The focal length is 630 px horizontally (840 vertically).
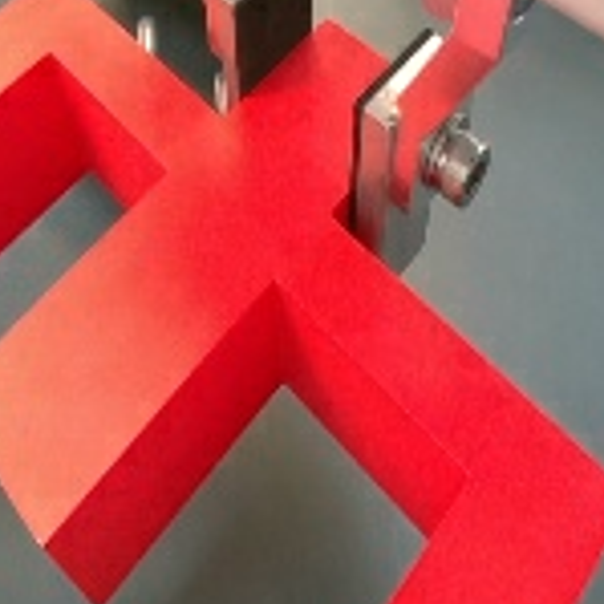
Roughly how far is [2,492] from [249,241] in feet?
0.445

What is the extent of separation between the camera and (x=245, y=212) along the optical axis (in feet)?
0.438

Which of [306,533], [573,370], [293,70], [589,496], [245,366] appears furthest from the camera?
[573,370]

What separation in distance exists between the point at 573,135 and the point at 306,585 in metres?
0.193

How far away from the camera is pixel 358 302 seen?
123 millimetres

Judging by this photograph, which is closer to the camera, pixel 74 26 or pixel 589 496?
pixel 589 496

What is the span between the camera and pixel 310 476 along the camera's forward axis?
213 mm

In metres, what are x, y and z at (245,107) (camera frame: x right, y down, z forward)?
(-0.013, -0.034, 0.147)

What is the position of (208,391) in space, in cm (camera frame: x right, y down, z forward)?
(-1.8, 1.3, 12.4)

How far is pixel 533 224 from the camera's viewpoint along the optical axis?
0.261m

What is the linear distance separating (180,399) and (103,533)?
2.3cm

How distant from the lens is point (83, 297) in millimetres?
124

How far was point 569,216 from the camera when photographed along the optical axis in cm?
26.3

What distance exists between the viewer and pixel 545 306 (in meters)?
0.243

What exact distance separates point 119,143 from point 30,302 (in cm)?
11.9

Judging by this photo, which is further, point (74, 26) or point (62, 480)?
point (74, 26)

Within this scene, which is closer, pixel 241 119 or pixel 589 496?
pixel 589 496

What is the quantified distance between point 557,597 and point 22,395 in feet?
0.314

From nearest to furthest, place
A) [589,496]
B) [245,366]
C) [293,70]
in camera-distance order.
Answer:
[589,496] < [245,366] < [293,70]

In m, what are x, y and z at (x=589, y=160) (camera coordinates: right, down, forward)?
(0.125, -0.046, 0.278)

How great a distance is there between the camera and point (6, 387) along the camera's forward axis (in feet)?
0.380

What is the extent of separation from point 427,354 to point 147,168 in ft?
0.238

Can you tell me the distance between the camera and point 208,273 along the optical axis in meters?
0.127
